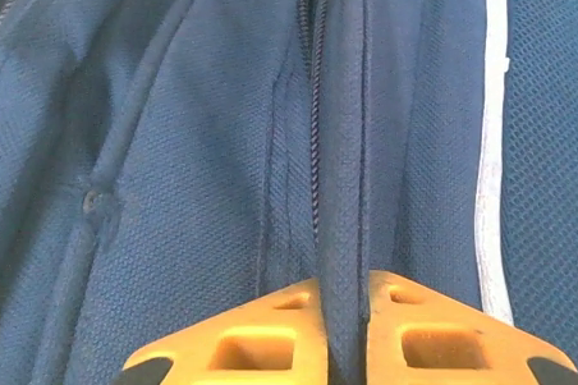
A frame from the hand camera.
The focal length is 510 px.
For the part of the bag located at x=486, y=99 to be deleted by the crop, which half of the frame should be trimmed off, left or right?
right
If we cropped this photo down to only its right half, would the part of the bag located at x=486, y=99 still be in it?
yes
